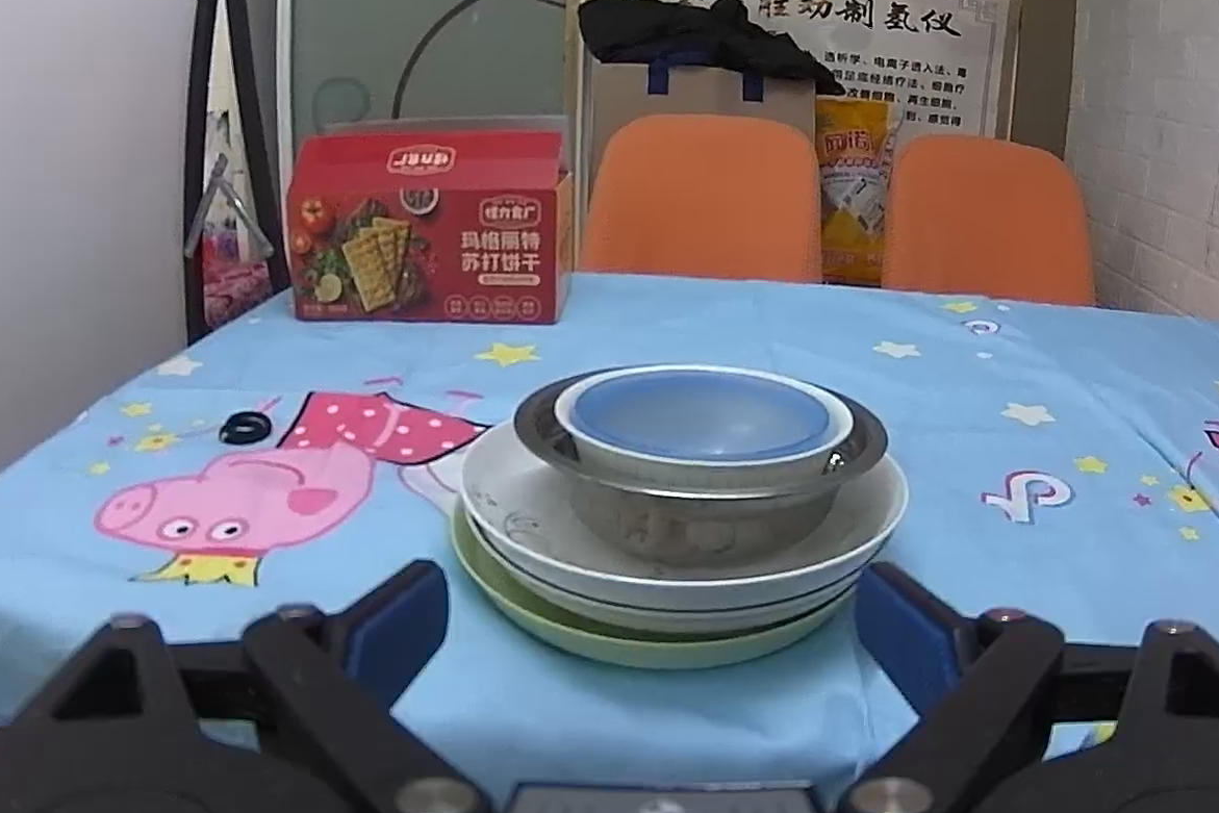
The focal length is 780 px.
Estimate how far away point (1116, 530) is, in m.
0.344
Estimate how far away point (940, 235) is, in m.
1.147
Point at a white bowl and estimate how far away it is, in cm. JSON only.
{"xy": [697, 428], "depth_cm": 33.4}
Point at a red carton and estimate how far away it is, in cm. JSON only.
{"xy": [409, 226], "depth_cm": 57.9}
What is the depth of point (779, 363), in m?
0.550
